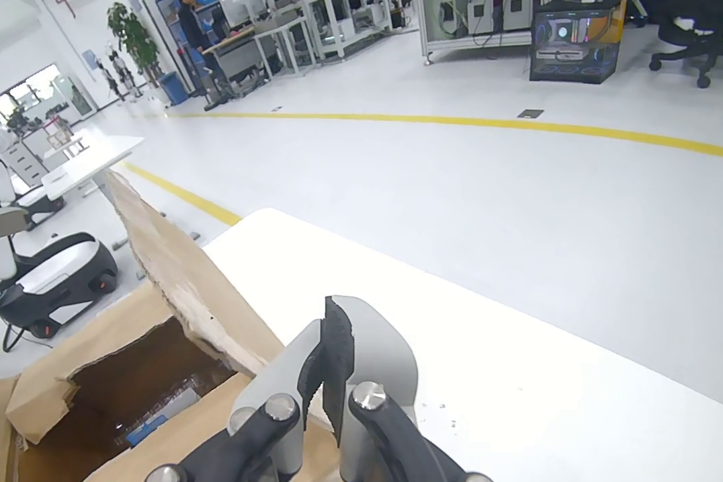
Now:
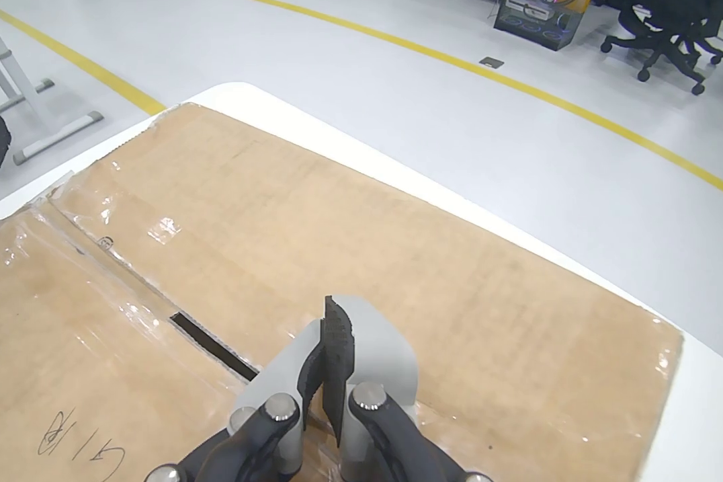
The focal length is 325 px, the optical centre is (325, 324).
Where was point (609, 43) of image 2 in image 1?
[657, 60]
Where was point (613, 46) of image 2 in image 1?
[663, 62]
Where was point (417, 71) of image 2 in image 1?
[456, 141]
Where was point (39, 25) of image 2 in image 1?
[158, 169]
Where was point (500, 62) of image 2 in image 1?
[540, 111]
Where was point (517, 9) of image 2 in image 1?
[549, 58]
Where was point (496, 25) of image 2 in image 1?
[532, 77]
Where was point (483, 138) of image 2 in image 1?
[528, 187]
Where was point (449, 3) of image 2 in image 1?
[483, 72]
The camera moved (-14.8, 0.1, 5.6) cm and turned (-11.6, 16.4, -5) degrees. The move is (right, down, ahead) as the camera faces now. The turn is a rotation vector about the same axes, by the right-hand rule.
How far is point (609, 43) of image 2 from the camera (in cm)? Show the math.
Match in image 1: (657, 60)
Lens distortion: too large to triangulate
Estimated depth ≈ 174.3 cm
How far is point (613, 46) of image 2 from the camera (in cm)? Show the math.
Match in image 1: (663, 62)
Lens distortion: too large to triangulate
Estimated depth ≈ 182.0 cm
